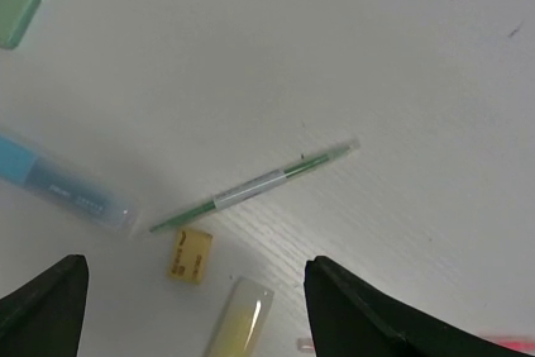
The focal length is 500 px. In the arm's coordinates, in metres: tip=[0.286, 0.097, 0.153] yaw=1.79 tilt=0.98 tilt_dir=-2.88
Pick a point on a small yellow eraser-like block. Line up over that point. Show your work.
Small yellow eraser-like block: pixel (192, 244)
Going straight down, the gripper lands at: (214, 262)
Gap right in the picture ≈ -0.013 m
Gap up in the picture ≈ 0.010 m
Picture right, in the arm's axes = (cos(yaw), sin(yaw)) = (cos(1.79), sin(1.79)) = (-0.217, 0.976)
Picture up, in the arm's axes = (-sin(yaw), cos(yaw)) = (-0.976, -0.217)
Move = gap right · picture right + gap up · picture up = -0.013 · (-0.217, 0.976) + 0.010 · (-0.976, -0.217) = (-0.007, -0.015) m
Goal = tip + move = (0.286, 0.097) + (-0.007, -0.015) = (0.279, 0.082) m
Length of the move = √((-0.007)² + (-0.015)²) = 0.017 m
Already lined up (within 0.02 m)? 0.017 < 0.02, so yes
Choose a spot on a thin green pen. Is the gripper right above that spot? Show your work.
Thin green pen: pixel (268, 181)
Going straight down, the gripper lands at: (214, 262)
Gap right in the picture ≈ 0.035 m
Gap up in the picture ≈ 0.051 m
Picture right, in the arm's axes = (cos(yaw), sin(yaw)) = (cos(1.79), sin(1.79)) = (-0.217, 0.976)
Picture up, in the arm's axes = (-sin(yaw), cos(yaw)) = (-0.976, -0.217)
Move = gap right · picture right + gap up · picture up = 0.035 · (-0.217, 0.976) + 0.051 · (-0.976, -0.217) = (-0.057, 0.023) m
Goal = tip + move = (0.286, 0.097) + (-0.057, 0.023) = (0.229, 0.120) m
Length of the move = √((-0.057)² + 0.023²) = 0.061 m
Lined up (within 0.02 m)? 0.061 ≥ 0.02, so no
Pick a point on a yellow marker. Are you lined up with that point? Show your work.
Yellow marker: pixel (233, 346)
Going straight down, the gripper lands at: (214, 262)
Gap right in the picture ≈ 0.011 m
Gap up in the picture ≈ -0.052 m
Picture right, in the arm's axes = (cos(yaw), sin(yaw)) = (cos(1.79), sin(1.79)) = (-0.217, 0.976)
Picture up, in the arm's axes = (-sin(yaw), cos(yaw)) = (-0.976, -0.217)
Move = gap right · picture right + gap up · picture up = 0.011 · (-0.217, 0.976) + (-0.052) · (-0.976, -0.217) = (0.048, 0.022) m
Goal = tip + move = (0.286, 0.097) + (0.048, 0.022) = (0.334, 0.119) m
Length of the move = √(0.048² + 0.022²) = 0.053 m
Lined up (within 0.02 m)? 0.053 ≥ 0.02, so no
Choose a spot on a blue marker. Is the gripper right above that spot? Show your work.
Blue marker: pixel (5, 157)
Going straight down, the gripper lands at: (214, 262)
Gap right in the picture ≈ -0.133 m
Gap up in the picture ≈ 0.066 m
Picture right, in the arm's axes = (cos(yaw), sin(yaw)) = (cos(1.79), sin(1.79)) = (-0.217, 0.976)
Picture up, in the arm's axes = (-sin(yaw), cos(yaw)) = (-0.976, -0.217)
Move = gap right · picture right + gap up · picture up = -0.133 · (-0.217, 0.976) + 0.066 · (-0.976, -0.217) = (-0.036, -0.144) m
Goal = tip + move = (0.286, 0.097) + (-0.036, -0.144) = (0.250, -0.047) m
Length of the move = √((-0.036)² + (-0.144)²) = 0.148 m
Lined up (within 0.02 m)? 0.148 ≥ 0.02, so no
